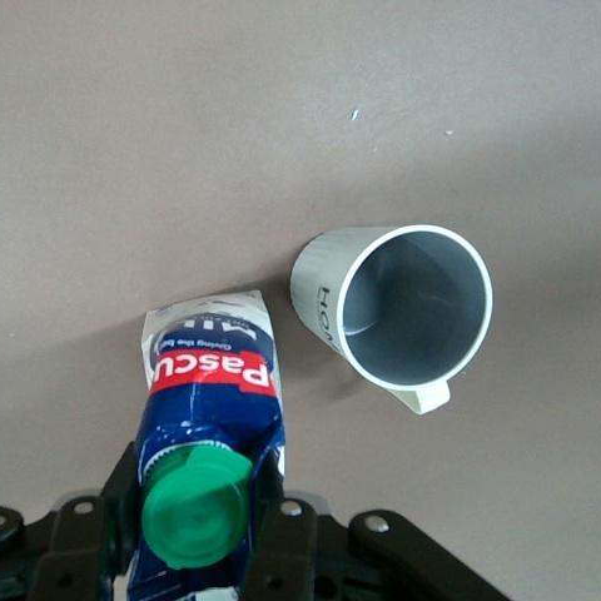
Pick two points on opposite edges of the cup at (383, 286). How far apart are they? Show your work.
Real size: about 11.4 cm
Edges: (314, 239), (477, 351)
Size in the image = sqrt((477 - 314)^2 + (351 - 239)^2) = 198 px
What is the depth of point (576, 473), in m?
0.383
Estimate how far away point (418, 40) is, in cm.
30.8
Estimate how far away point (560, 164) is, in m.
0.335
